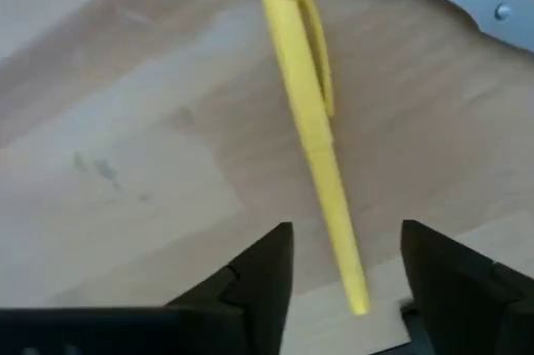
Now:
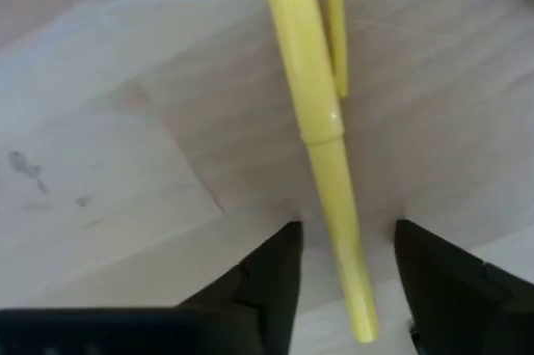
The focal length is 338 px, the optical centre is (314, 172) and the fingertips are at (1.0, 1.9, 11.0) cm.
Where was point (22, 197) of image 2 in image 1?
[102, 194]
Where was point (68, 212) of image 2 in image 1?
[132, 202]
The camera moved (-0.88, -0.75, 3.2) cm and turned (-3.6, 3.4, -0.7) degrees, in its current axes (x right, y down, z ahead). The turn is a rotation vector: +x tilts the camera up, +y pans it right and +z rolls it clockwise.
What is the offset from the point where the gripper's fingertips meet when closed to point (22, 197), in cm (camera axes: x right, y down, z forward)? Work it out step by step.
In image 1: (102, 194)
Lens distortion: small
Corrected for the turn = (102, 194) rotated by (3.6, -3.4, 0.7) degrees = (73, 170)
Disparity in x = 73 - 22 = 51 px
Pixels from centre = 73 - 314 = -241 px
Depth = (focal length * move right - pixels from centre * move ahead) / disparity = (338 * (-0.88) - (-241) * 3.2) / 51 = (-297.44 - (-771.2)) / 51 = 473.76 / 51 = 9.3 cm
Right of the camera ≈ -8.2 cm
Down from the camera ≈ 0.7 cm
From the fingertips = (right, down, depth) - fingertips = (-8.2, 0.7, 9.3) - (1.0, 1.9, 11.0) = (-9.2, -1.2, -1.7) cm
Between the fingers? no
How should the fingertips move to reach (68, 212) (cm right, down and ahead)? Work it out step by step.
In image 1: (132, 202)
Lens distortion: small
Corrected for the turn = (132, 202) rotated by (3.6, -3.4, 0.7) degrees = (106, 179)
Disparity in x = 106 - 68 = 38 px
Pixels from centre = 106 - 314 = -208 px
Depth = (focal length * move right - pixels from centre * move ahead) / disparity = (338 * (-0.88) - (-208) * 3.2) / 38 = (-297.44 - (-665.6)) / 38 = 368.16 / 38 = 9.7 cm
Right of the camera = (x - centre x) * depth / focal length = (68 - 314) * 9.7 / 338 = -7.1 cm
Down from the camera = (y - centre y) * depth / focal length = (212 - 172) * 9.7 / 338 = 1.1 cm
From the fingertips = (right, down, depth) - fingertips = (-7.1, 1.1, 9.7) - (1.0, 1.9, 11.0) = (-8.1, -0.8, -1.3) cm
Between the fingers? no
